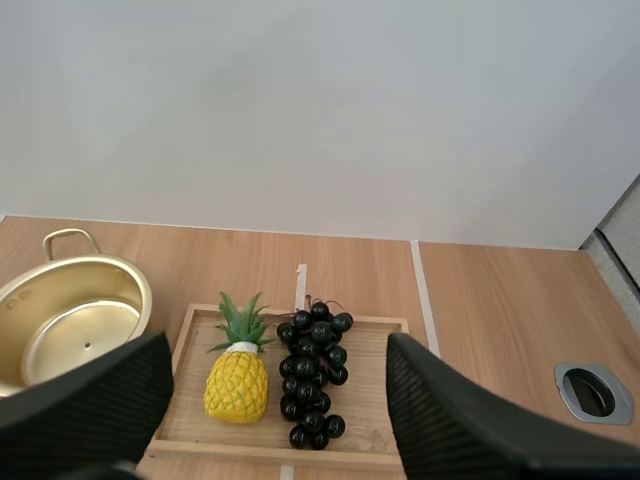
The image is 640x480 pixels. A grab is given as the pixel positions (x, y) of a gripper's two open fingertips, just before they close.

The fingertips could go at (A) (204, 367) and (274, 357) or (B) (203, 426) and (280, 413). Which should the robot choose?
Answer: A

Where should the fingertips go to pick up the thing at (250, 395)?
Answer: [[202, 360], [274, 359]]

